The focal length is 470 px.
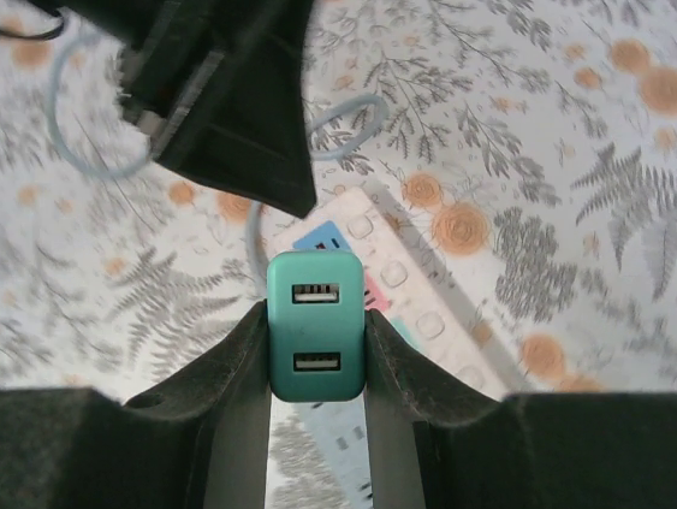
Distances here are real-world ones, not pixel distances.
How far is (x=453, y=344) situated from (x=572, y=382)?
0.294 ft

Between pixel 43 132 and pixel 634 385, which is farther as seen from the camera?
pixel 43 132

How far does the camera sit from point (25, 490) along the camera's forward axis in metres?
0.029

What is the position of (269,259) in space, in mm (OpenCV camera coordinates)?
(-54, 4, 371)

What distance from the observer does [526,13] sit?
404 mm

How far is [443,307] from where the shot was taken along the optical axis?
12.42 inches

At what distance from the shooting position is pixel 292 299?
0.123 meters

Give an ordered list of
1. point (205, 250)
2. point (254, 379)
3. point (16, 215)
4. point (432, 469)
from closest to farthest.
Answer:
point (432, 469)
point (254, 379)
point (205, 250)
point (16, 215)

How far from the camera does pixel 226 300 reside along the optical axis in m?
0.366

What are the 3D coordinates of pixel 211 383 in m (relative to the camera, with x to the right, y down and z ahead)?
(-0.023, 0.023, 0.084)

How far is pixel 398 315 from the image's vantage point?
0.317 meters

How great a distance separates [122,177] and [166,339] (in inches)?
5.96

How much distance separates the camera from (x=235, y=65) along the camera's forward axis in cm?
16.8

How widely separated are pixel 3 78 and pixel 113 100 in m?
0.129

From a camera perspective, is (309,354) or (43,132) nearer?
(309,354)

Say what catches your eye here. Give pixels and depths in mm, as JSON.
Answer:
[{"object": "boxy teal plug", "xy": [314, 300], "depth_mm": 123}]

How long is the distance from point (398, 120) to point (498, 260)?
13.9 centimetres

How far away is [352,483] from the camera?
0.969 ft
